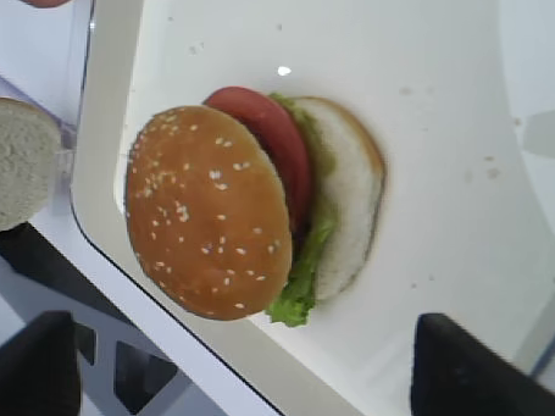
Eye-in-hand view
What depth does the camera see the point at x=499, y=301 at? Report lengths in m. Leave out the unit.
0.224
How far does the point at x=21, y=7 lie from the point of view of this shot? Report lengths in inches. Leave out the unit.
14.9
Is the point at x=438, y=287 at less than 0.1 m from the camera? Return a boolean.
False
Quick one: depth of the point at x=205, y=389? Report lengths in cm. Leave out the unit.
35.0
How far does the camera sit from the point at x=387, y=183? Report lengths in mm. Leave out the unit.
239
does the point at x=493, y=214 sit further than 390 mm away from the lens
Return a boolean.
False
